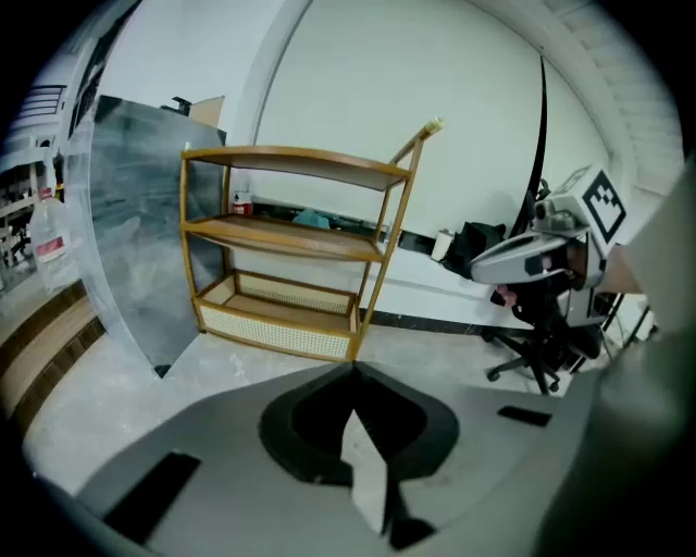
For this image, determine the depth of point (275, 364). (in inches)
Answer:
21.8 inches.
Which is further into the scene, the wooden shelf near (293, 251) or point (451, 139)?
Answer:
Point (451, 139).
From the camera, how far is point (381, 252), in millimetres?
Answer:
488 millimetres.
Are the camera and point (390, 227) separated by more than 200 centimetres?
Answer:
Nope.
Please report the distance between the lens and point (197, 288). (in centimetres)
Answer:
51.7 centimetres.
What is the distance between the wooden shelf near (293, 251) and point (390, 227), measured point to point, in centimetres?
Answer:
55.3 centimetres.
